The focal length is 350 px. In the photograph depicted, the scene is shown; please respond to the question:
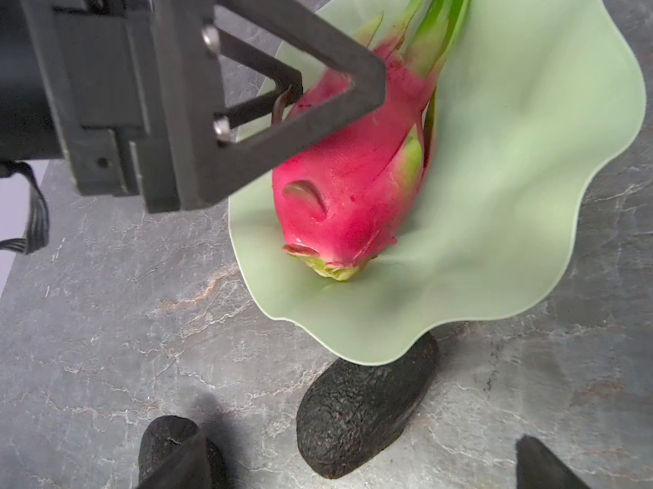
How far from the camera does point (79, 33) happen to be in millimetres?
102

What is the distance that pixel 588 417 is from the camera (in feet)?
0.505

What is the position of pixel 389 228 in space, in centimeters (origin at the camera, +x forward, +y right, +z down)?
(19.8, 3.7, -0.8)

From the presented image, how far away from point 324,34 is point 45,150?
0.104 meters

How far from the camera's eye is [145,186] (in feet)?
0.338

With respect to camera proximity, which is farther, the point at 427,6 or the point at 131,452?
the point at 131,452

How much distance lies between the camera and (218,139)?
107 millimetres

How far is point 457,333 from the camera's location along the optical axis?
0.651 feet

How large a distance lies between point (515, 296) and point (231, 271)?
24.7 centimetres

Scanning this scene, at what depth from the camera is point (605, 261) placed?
6.54 inches

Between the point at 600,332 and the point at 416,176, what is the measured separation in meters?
0.116

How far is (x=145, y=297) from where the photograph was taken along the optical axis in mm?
389

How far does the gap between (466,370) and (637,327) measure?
0.083 m

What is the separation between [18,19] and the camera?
11.9 cm

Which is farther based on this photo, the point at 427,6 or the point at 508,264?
the point at 427,6

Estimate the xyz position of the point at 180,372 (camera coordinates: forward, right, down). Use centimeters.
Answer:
(32.5, -12.7, 10.7)

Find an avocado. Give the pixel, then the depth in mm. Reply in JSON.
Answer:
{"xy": [364, 389], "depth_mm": 173}

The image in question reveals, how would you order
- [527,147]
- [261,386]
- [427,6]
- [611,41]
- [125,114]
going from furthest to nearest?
[261,386] → [427,6] → [527,147] → [611,41] → [125,114]
